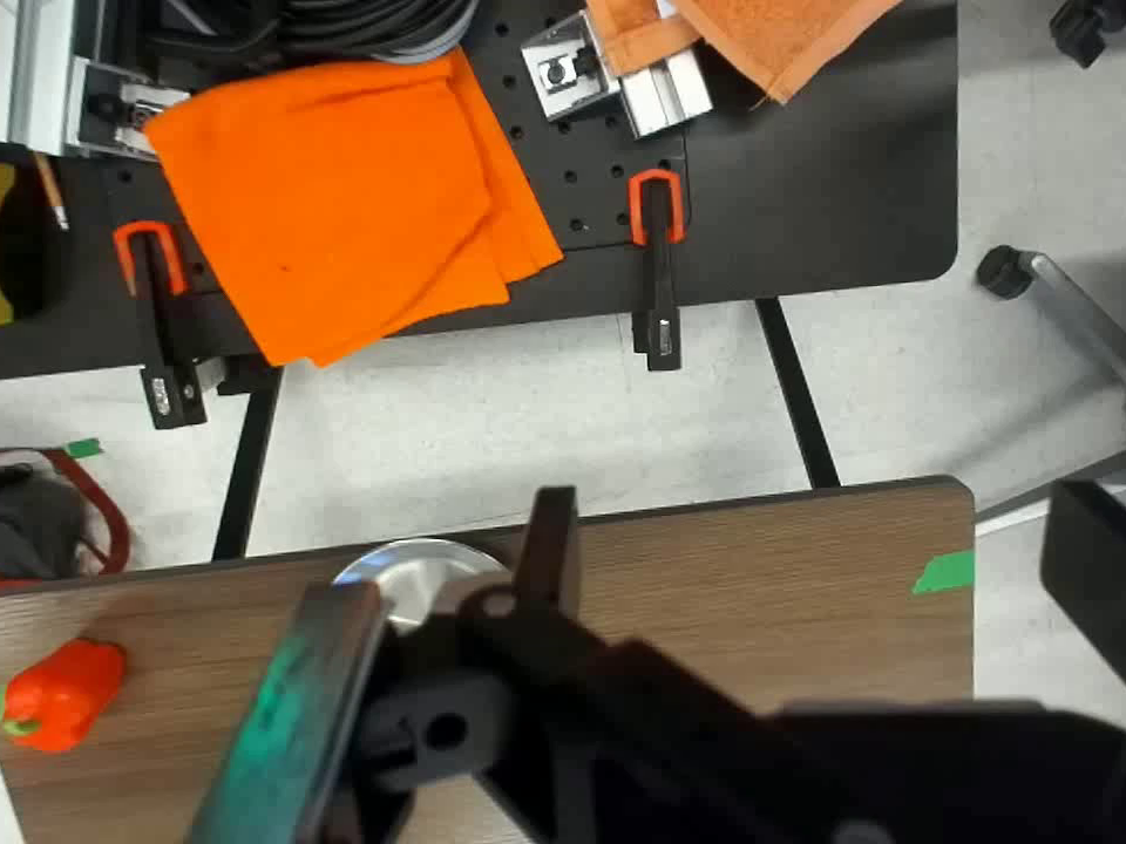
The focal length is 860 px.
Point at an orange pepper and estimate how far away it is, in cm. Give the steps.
Position in the image: (59, 693)
Edges: (31, 667), (96, 717)
Apparent size = √((96 - 31)² + (717 - 667)²) = 82 px
Real size ≈ 4.4 cm
Depth = focal length · real size / apparent size = 860 · 4.4 / 82 = 46.1 cm
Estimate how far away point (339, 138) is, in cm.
43.7
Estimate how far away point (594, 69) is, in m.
0.436
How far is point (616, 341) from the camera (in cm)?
119.4
